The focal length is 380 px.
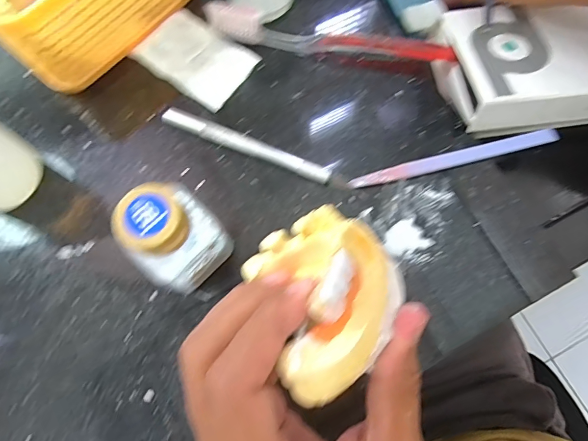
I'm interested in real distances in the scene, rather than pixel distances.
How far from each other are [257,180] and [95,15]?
14.1 cm

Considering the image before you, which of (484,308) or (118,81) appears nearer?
(484,308)

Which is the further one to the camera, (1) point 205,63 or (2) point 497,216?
(1) point 205,63

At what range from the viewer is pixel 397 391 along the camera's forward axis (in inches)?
5.37

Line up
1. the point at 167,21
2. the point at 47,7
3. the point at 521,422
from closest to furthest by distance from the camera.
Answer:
the point at 47,7 < the point at 167,21 < the point at 521,422

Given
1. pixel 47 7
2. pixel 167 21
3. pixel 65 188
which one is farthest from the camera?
pixel 167 21

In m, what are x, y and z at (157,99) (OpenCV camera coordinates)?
(-0.094, -0.083, 0.264)

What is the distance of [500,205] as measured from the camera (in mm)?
241

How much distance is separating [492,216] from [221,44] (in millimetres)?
216

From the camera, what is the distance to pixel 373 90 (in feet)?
0.87

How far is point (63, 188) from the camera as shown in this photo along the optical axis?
0.813 ft

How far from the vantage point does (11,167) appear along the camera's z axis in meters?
0.22

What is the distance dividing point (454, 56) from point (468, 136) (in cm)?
5.5

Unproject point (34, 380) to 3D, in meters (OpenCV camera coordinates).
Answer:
(-0.146, 0.090, 0.215)

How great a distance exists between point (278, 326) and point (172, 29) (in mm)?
245

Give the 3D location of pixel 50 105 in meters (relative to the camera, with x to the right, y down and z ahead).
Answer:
(-0.166, -0.078, 0.263)

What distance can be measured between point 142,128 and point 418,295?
0.21 meters

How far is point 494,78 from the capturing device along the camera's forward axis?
0.24 metres

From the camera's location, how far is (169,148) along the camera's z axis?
0.26 meters

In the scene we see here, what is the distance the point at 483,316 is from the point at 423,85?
0.517ft

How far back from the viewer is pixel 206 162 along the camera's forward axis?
25.2cm

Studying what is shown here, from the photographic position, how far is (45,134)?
255 mm

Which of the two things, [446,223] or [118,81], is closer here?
[446,223]
